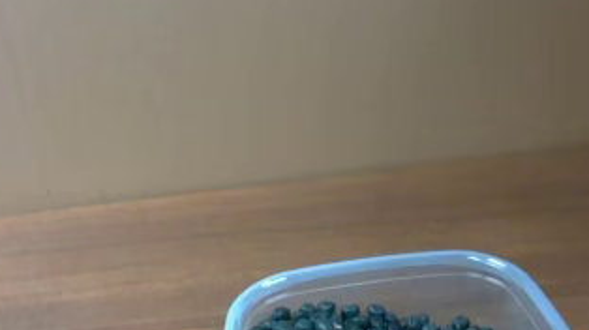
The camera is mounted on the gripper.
How far does the camera sit from point 274,263? Roughly is fine. Reply in plain English.
490 millimetres.
So is point 227,158 further from the camera than 300 millimetres, would you say? Yes or no?
Yes
What distance separates point 586,329 from the camera? Roughly is fine. Reply in plain English.
Around 377 millimetres.
Measured from the camera, is point 368,284 farther than point 514,94? Yes or no?
No
How far do you reckon point 274,263 is from point 368,284? Roughly is fine. Reply in plain English.
Somewhere around 162 millimetres.
What is the depth value of point 122,119? Roughly is fine. Reply in plain English.
About 616 millimetres.
